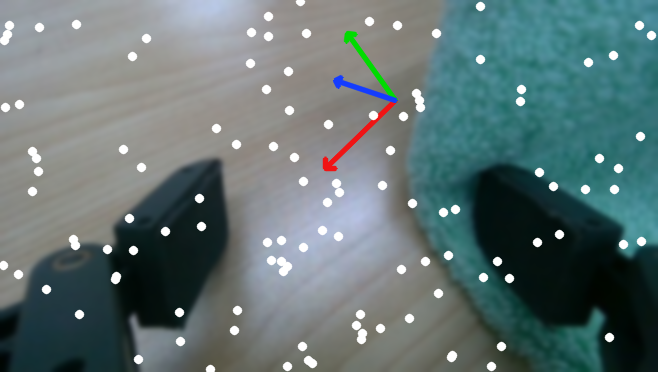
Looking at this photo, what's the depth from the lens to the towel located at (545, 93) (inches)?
3

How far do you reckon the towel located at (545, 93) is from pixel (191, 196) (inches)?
3

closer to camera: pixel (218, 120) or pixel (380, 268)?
pixel (380, 268)

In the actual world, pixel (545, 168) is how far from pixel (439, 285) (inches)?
2

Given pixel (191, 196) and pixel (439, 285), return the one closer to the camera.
pixel (191, 196)

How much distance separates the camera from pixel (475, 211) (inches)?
4

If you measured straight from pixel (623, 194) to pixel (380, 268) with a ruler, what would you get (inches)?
3

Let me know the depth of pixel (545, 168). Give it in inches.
4

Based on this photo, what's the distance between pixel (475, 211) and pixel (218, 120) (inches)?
4

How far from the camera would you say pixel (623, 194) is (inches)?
4

